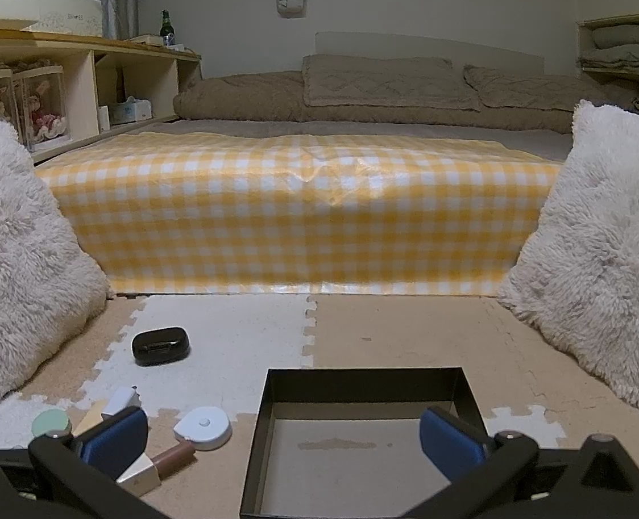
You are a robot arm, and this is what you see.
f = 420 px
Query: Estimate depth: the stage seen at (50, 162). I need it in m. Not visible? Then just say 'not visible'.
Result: not visible
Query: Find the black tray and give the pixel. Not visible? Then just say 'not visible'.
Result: (364, 445)
